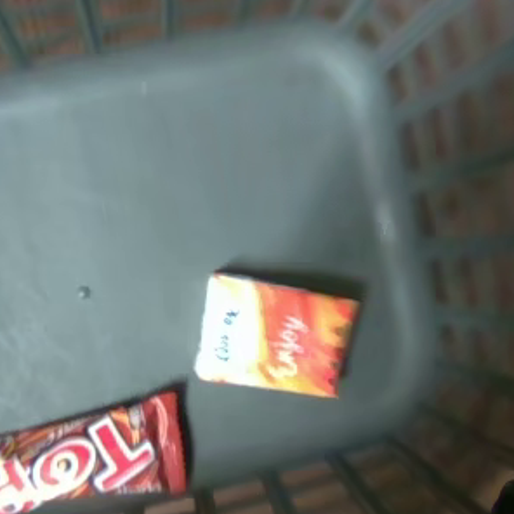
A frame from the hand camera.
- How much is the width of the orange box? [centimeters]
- 5.2 cm
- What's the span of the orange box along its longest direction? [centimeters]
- 7.4 cm
